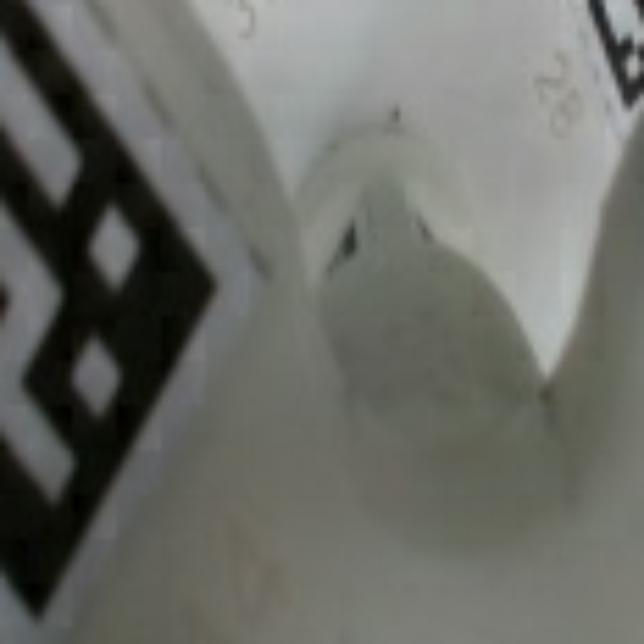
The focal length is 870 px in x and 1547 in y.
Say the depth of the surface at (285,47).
0.168 meters
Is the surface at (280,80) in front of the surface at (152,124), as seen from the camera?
no
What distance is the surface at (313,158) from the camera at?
0.171 meters
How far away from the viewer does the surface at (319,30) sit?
0.168 meters
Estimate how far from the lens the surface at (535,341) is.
0.176 meters
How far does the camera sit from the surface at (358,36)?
0.168 meters
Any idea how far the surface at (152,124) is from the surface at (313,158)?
0.114 meters
